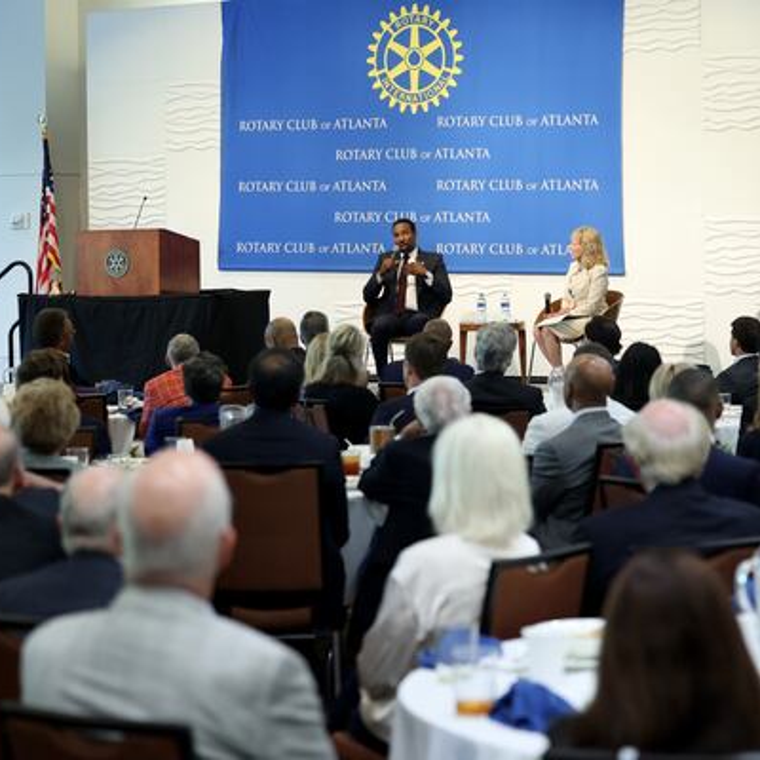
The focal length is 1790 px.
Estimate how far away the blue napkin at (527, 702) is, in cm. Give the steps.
Endpoints: (508, 688), (573, 714)
Physical size ≈ 12.5 cm
Apparent size = √((573 − 508)² + (714 − 688)²) = 70 px
Distance from the camera = focal length × physical size / apparent size = 1790 × 12.5 / 70 = 319.6 cm
